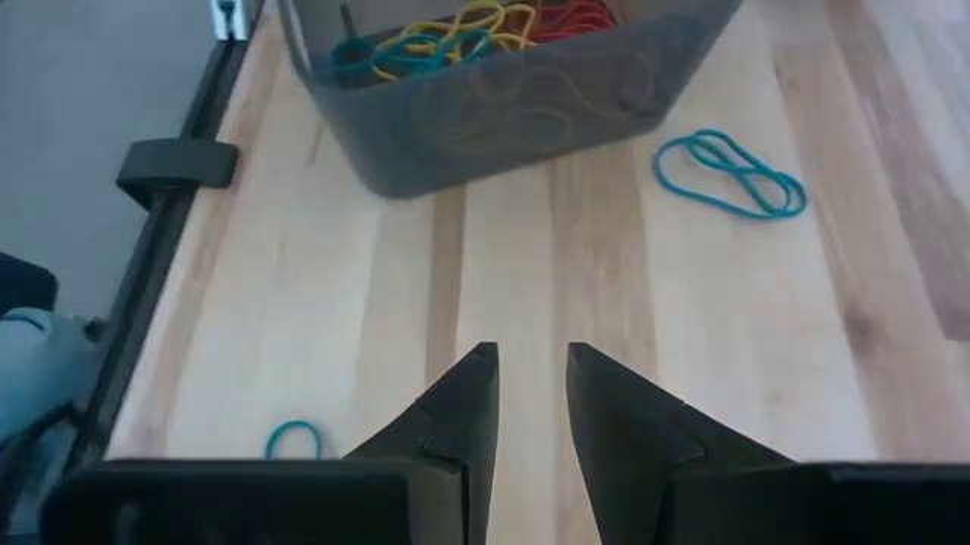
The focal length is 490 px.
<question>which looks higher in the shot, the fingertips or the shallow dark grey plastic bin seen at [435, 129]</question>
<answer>the shallow dark grey plastic bin seen at [435, 129]</answer>
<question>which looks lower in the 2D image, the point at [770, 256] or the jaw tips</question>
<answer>the jaw tips</answer>
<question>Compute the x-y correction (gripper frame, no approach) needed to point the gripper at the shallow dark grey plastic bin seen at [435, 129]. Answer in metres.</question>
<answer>left by 0.033, up by 0.040</answer>
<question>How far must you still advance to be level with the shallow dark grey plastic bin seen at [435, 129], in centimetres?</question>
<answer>12.5</answer>
